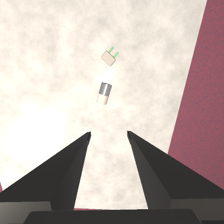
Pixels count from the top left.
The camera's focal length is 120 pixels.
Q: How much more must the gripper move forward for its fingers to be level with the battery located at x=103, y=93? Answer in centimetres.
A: 21.9 centimetres
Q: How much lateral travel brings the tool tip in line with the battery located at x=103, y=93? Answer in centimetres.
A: left by 1.3 centimetres
